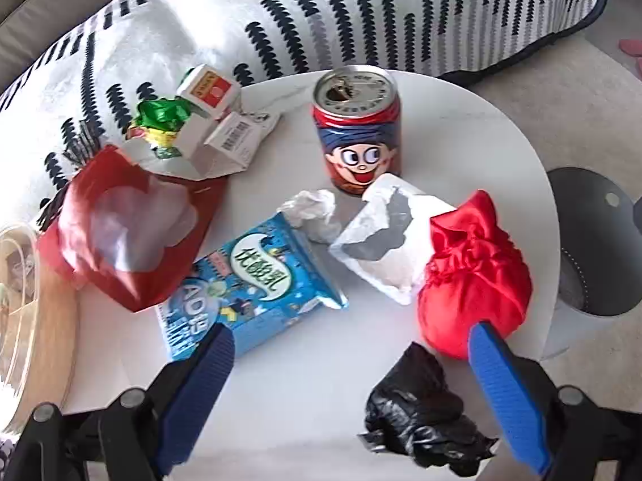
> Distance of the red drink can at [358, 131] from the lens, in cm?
I'd estimate 22.0 centimetres.
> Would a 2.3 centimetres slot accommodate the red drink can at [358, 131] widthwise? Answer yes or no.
No
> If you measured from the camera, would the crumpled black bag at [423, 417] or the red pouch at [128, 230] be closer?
The crumpled black bag is the nearer one.
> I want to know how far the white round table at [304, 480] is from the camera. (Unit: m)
It's about 0.191 metres away.
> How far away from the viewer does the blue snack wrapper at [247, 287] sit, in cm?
That's 21.8 centimetres.
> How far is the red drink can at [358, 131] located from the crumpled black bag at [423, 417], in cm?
My estimate is 17.8 centimetres.
